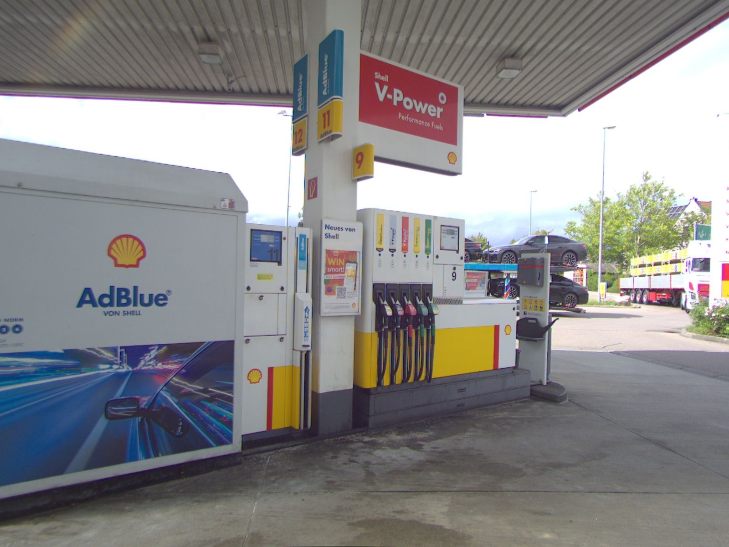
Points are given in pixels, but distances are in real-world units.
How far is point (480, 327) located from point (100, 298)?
4.02 meters

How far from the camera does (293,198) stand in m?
3.98

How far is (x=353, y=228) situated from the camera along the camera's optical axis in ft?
14.3

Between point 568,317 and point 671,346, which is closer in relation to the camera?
point 671,346

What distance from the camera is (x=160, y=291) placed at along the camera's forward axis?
321 cm

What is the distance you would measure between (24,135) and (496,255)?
2018 cm

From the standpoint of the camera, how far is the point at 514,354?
600 centimetres

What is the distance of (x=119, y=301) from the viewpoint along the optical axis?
3044 mm

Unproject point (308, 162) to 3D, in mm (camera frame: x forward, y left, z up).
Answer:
(4321, 547, 1034)

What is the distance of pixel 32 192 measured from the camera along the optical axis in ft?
8.94

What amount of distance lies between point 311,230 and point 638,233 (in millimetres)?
66182

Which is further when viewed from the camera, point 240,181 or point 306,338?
point 306,338

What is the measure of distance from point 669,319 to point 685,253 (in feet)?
26.5

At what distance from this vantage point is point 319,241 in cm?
413

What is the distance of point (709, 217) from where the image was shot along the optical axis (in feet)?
51.7

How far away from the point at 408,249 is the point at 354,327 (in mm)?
958

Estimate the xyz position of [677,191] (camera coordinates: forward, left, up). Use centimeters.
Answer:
(5911, -3968, 999)

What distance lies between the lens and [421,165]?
513 cm

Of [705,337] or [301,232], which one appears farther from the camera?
[705,337]

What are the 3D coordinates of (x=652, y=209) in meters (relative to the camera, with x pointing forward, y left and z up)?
(61.32, -37.96, 8.14)

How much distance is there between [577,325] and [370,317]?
13.8 metres

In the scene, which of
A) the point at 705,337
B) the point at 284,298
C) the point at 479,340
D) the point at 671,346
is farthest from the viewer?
the point at 705,337

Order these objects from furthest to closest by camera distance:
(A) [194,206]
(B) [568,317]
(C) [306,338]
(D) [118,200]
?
(B) [568,317] → (C) [306,338] → (A) [194,206] → (D) [118,200]
